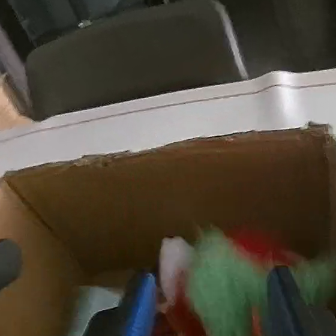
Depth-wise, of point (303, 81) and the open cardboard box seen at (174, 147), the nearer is the open cardboard box seen at (174, 147).
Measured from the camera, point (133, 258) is 12.4 in away.
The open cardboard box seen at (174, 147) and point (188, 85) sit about 13.6 in from each other.
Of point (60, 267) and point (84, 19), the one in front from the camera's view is point (60, 267).
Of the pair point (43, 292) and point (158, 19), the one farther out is point (158, 19).
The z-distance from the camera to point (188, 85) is 21.3 in.
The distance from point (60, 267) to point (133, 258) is 2.6 in.
